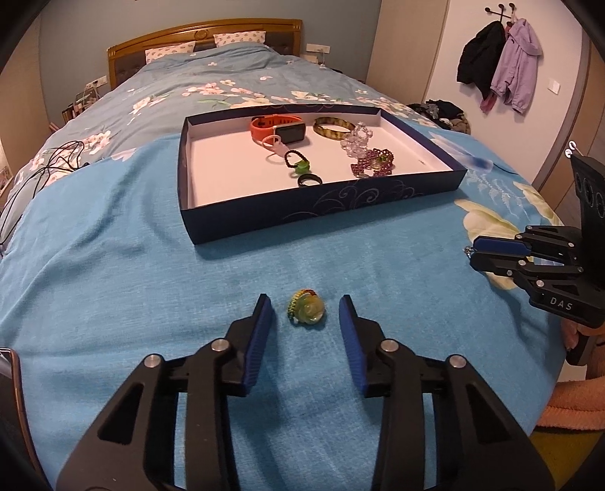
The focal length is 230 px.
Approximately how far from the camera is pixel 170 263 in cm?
13.6

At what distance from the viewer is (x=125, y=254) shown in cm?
13.2

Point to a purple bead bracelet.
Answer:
(373,162)

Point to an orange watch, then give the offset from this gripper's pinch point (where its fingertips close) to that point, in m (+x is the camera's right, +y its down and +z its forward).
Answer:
[280,127], offset (-0.027, -0.159, 0.095)

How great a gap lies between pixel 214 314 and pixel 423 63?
231.4 centimetres

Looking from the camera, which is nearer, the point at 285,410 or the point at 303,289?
the point at 285,410

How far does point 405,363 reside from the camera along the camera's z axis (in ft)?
0.212

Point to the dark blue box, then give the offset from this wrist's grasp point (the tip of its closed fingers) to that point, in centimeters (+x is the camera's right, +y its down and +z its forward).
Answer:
[321, 204], offset (1.2, -6.3, 3.9)

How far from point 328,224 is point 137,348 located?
0.155m

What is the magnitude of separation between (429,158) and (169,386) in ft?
1.131

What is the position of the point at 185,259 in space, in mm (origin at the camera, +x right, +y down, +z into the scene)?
(-79, 11, 139)

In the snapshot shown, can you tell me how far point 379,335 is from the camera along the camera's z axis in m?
0.083

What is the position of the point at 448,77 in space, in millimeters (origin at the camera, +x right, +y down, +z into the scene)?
(1143, -1330, 1237)

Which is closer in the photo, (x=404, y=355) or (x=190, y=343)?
(x=404, y=355)

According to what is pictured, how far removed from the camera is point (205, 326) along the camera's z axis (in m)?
0.113

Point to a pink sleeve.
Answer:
[573,406]

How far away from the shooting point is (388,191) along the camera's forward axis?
188mm

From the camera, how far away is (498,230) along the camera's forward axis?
20.5 cm

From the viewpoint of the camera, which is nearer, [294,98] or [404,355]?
[404,355]

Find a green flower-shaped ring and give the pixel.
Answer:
(307, 312)

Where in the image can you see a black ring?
[310, 181]

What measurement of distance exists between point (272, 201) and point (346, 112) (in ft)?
0.817

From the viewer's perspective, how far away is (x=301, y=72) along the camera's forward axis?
1.059 m
